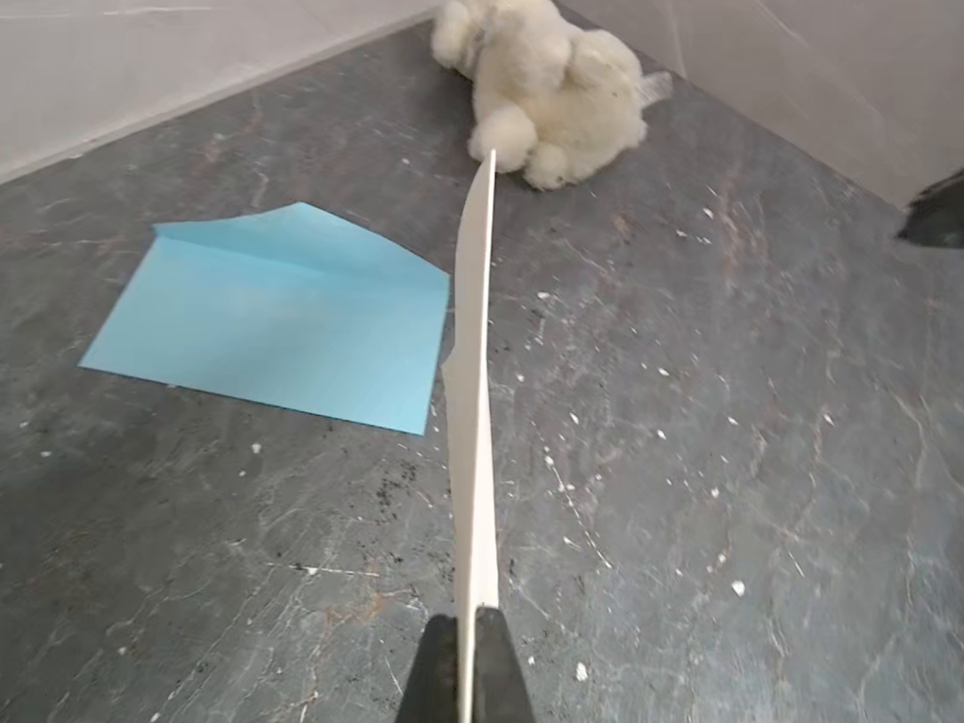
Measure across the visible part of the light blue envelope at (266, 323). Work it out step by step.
Real size ≈ 12.7 cm
Endpoints: (251, 400), (291, 206)
Size in the image = √((291 − 251)² + (400 − 206)²) = 198 px
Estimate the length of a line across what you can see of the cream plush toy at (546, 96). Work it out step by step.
Real size ≈ 21.9 cm
Endpoints: (439, 10), (617, 153)
Size in the image = √((617 − 439)² + (153 − 10)²) = 228 px
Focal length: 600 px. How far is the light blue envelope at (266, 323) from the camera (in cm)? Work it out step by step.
Distance = focal length × real size / size in the image = 600 × 12.7 / 198 = 38.5 cm
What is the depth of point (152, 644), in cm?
29.5
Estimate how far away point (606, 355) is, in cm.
44.7
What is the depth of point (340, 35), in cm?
64.1
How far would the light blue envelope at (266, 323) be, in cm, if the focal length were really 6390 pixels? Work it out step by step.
Distance = focal length × real size / size in the image = 6390 × 12.7 / 198 = 409.9 cm
